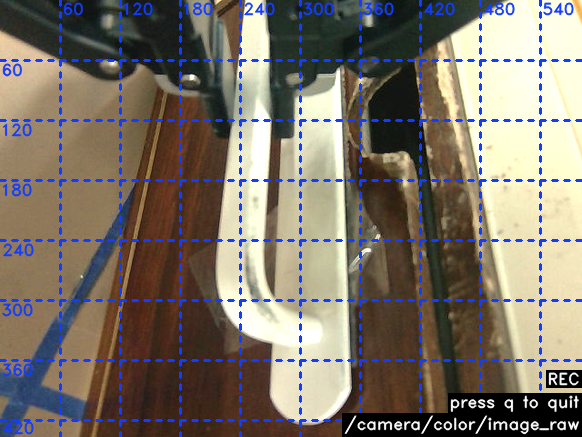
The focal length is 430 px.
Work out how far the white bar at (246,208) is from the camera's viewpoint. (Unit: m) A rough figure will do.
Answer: From the lens, the white bar at (246,208) is about 0.12 m away.
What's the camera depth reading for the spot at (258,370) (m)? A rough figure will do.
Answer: From the lens, the spot at (258,370) is about 0.15 m away.
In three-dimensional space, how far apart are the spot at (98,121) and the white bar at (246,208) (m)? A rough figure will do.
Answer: Going straight from the spot at (98,121) to the white bar at (246,208) covers 0.20 m.
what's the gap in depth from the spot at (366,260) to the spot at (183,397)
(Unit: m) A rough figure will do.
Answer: Subtracting the depth of the spot at (366,260) from that of the spot at (183,397) gives 0.05 m.
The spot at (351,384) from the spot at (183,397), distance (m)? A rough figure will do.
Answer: Taking depth into account, the spot at (351,384) and the spot at (183,397) are 0.09 m apart.
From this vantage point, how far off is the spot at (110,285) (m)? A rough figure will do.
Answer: Looking through the camera, the spot at (110,285) is about 0.25 m away.
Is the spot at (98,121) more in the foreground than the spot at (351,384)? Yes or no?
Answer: no
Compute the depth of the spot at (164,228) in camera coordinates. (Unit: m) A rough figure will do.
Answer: Along the camera's viewing axis, the spot at (164,228) is 0.24 m out.
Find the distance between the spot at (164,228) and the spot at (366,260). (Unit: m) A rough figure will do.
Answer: The spot at (164,228) and the spot at (366,260) sit about 0.14 m from each other.
